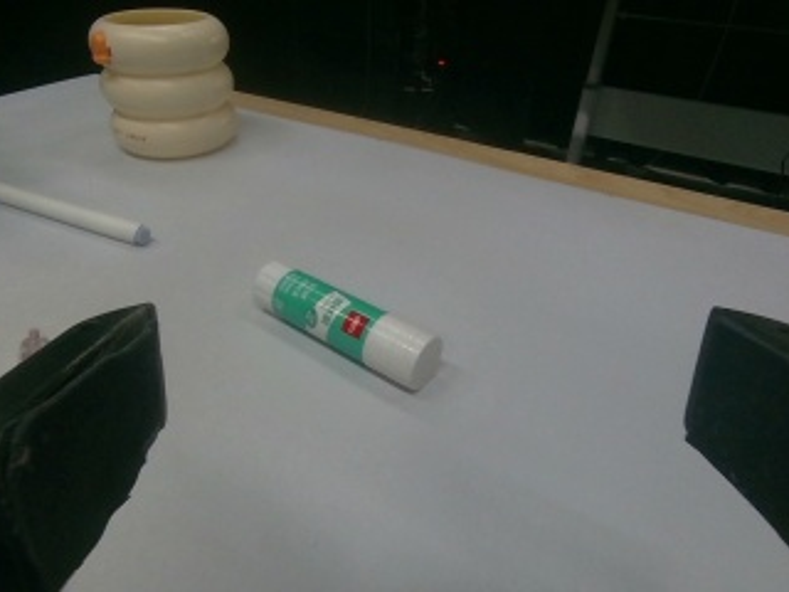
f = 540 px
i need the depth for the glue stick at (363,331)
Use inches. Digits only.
9
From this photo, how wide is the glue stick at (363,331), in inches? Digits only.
1
